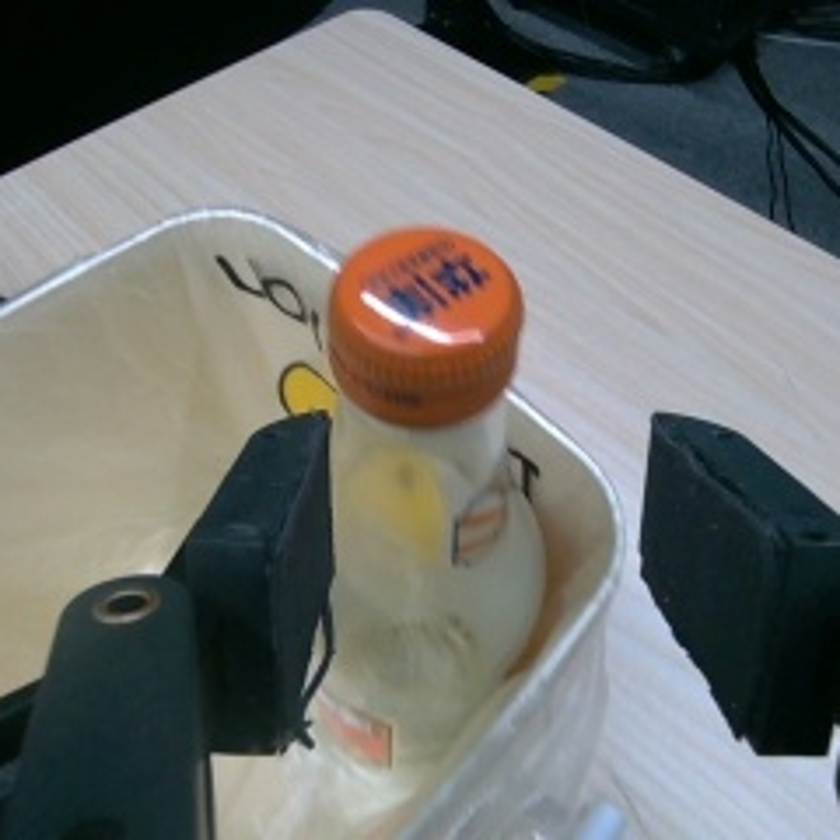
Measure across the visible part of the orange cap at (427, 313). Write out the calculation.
Actual span ≈ 3.1 cm
Edges: (427, 229), (427, 425)
Apparent span = 425 - 229 = 196 px
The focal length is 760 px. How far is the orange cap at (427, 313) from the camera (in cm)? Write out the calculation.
Depth = focal length × actual span / apparent span = 760 × 3.1 / 196 = 12.0 cm
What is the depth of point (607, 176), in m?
0.451
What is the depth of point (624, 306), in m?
0.393
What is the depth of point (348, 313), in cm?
12.1
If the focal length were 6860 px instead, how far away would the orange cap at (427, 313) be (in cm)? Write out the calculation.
Depth = focal length × actual span / apparent span = 6860 × 3.1 / 196 = 108.5 cm
